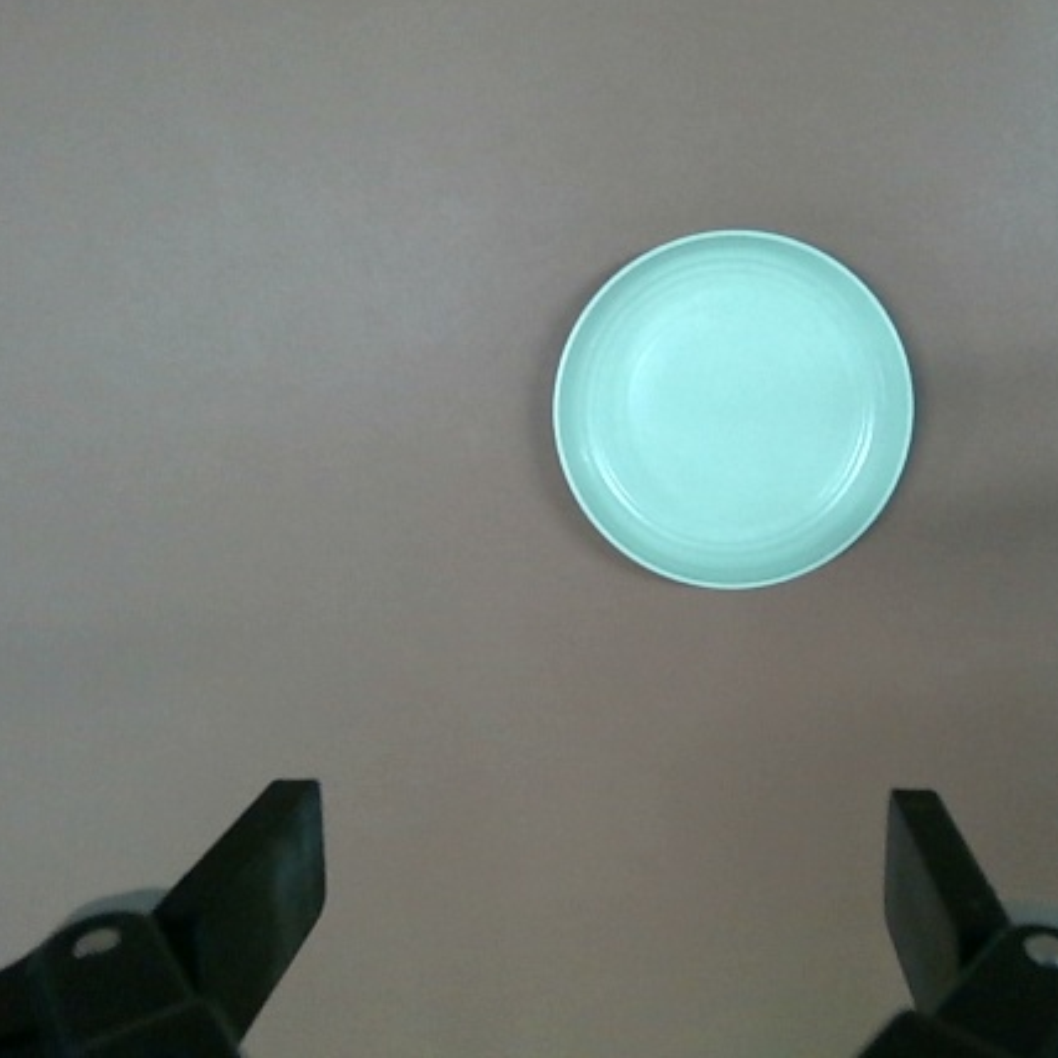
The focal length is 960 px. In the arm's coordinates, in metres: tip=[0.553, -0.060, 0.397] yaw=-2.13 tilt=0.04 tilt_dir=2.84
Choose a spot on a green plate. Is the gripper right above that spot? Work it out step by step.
Green plate: at (734, 387)
Going straight down, the gripper lands at: (642, 493)
Offset right in the picture ≈ 0.054 m
Offset up in the picture ≈ 0.060 m
Picture right, in the arm's axes = (cos(yaw), sin(yaw)) = (cos(-2.13), sin(-2.13)) = (-0.531, -0.848)
Picture up, in the arm's axes = (-sin(yaw), cos(yaw)) = (0.848, -0.531)
Move = offset right · picture right + offset up · picture up = 0.054 · (-0.531, -0.848) + 0.060 · (0.848, -0.531) = (0.022, -0.078) m
New position = tip + move = (0.553, -0.060) + (0.022, -0.078) = (0.575, -0.138) m
Length of the move = √(0.022² + (-0.078)²) = 0.081 m
Lined up (within 0.02 m)? 0.081 ≥ 0.02, so no
